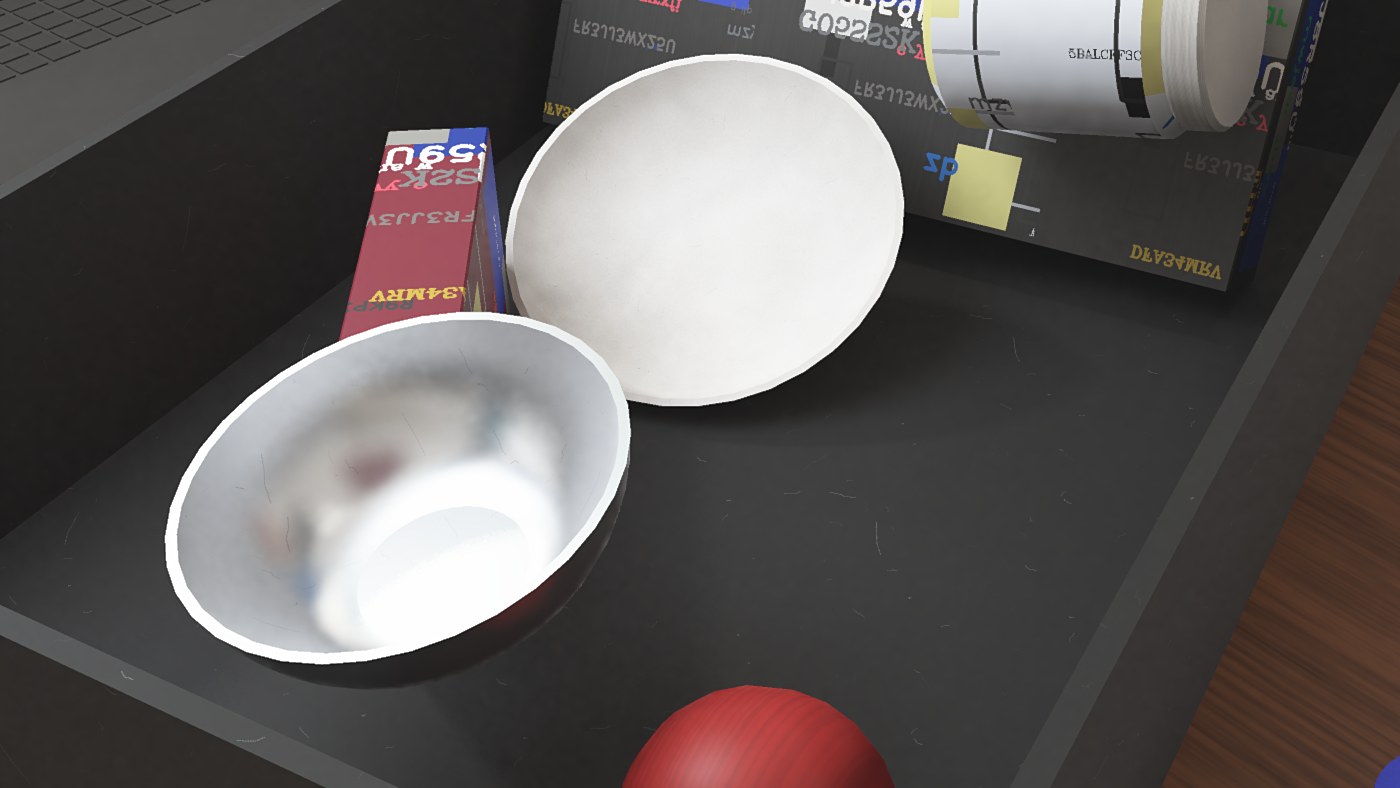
### What's the camera's distance to the bowl seen at column 404, row 501 in mm? Roughly is fine.
523 millimeters

### What's the depth of point column 458, row 658 in this frame in mm? Roughly is fine.
435 millimeters

### camera to point column 1273, row 177 longer than camera to point column 43, row 22? (yes/no)
no

### Which sits further from the lens, point column 378, row 199 or point column 1029, row 306?
point column 1029, row 306

### What's the z-distance of point column 869, row 780 from the camera in mm? Roughly is fine.
437 millimeters

### Can you tell how far point column 548, row 68 is from the camera in mm? Roughly is fine.
848 millimeters

